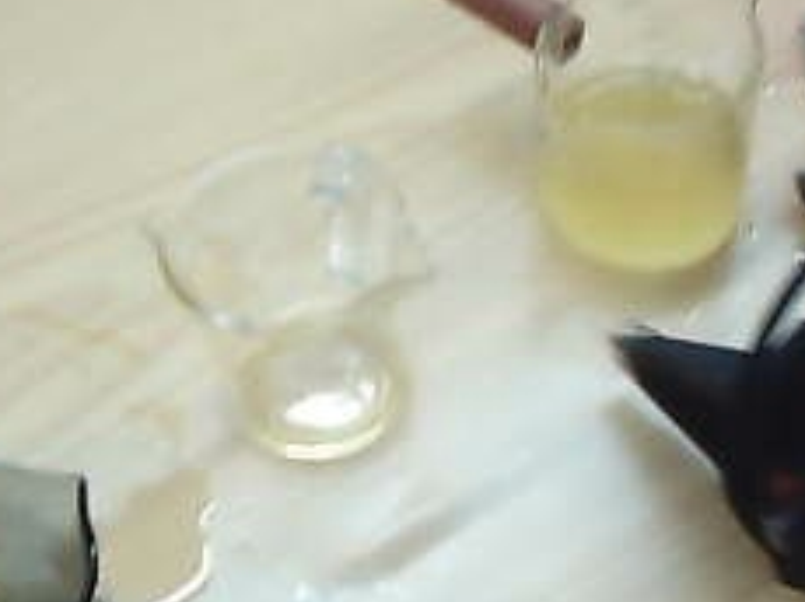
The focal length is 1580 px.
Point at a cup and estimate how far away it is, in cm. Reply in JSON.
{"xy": [288, 246], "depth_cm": 45.7}
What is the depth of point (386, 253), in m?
0.46
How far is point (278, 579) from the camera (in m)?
0.40
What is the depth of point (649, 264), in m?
0.45
